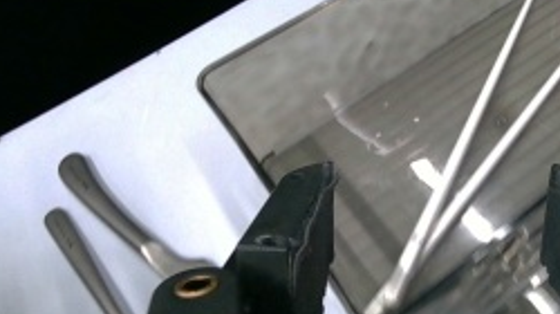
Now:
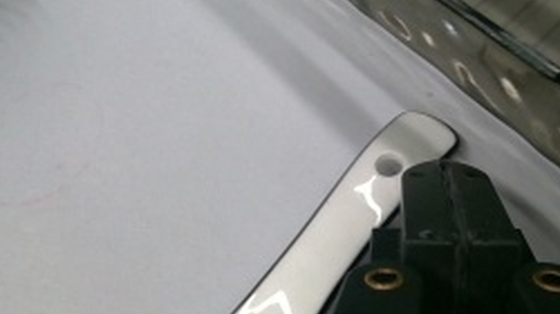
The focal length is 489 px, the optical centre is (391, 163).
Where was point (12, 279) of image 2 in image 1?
out of view
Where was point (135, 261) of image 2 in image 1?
out of view
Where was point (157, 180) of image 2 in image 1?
out of view
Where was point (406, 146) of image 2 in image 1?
out of view
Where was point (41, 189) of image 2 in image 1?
out of view
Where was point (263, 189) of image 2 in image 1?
out of view
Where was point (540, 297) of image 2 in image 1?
on the gripper
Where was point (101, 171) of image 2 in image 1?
out of view
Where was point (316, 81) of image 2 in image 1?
out of view
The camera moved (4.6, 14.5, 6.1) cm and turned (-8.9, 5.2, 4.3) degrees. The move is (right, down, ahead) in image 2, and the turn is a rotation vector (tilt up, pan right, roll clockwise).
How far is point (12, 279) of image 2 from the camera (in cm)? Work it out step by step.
Same point in image 1: out of view, so can't triangulate
Depth ≈ 12.3 cm
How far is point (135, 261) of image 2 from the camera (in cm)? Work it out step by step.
Same point in image 1: out of view, so can't triangulate
Depth ≈ 12.0 cm
